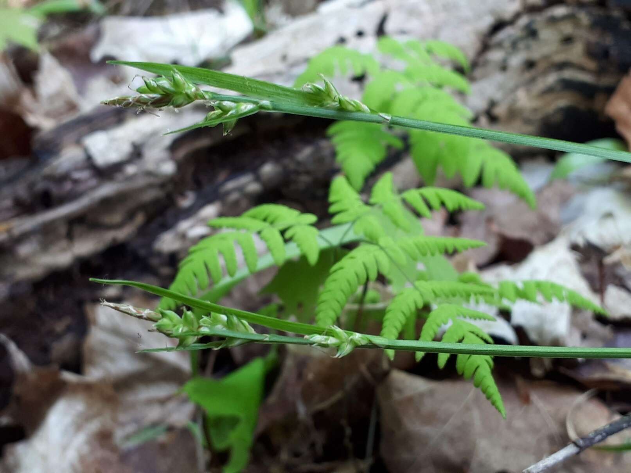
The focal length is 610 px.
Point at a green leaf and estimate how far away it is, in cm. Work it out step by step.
Location: (229, 81)
Edge pixels: (108, 62), (318, 100)
Size in the image = √((318 - 108)² + (100 - 62)²) = 213 px
Actual size ≈ 3.4 cm
Depth = focal length × actual size / size in the image = 610 × 3.4 / 213 = 9.7 cm
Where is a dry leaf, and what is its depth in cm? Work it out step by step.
Location: (173, 36)
Edge pixels: (94, 47), (252, 27)
Size in the image = √((252 - 94)² + (47 - 27)²) = 159 px
Actual size ≈ 8.2 cm
Depth = focal length × actual size / size in the image = 610 × 8.2 / 159 = 31.5 cm
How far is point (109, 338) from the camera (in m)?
0.18
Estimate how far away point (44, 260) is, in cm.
18.2
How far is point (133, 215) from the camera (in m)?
0.19
